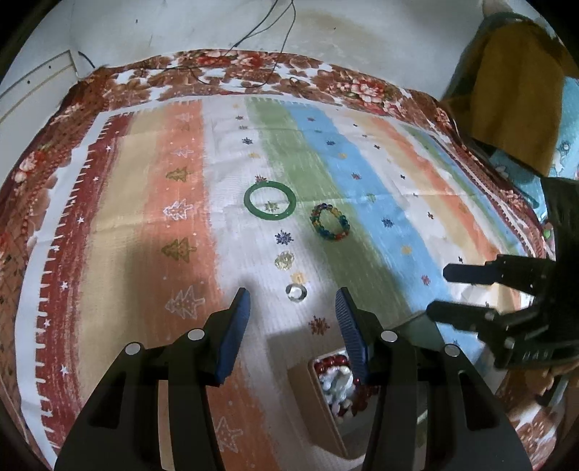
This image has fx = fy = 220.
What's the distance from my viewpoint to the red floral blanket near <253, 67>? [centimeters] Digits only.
67.4
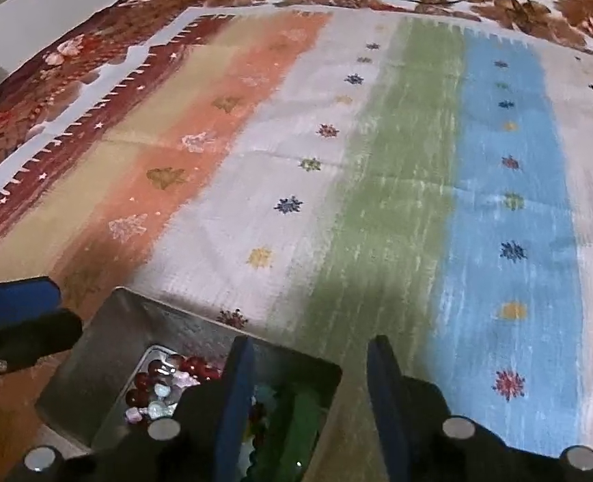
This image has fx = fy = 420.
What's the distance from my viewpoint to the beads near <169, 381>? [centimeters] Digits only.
25.4
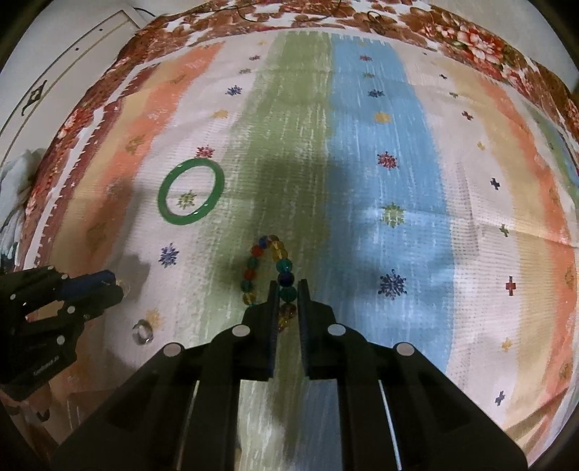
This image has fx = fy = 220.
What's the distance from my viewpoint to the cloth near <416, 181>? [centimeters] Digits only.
18.1
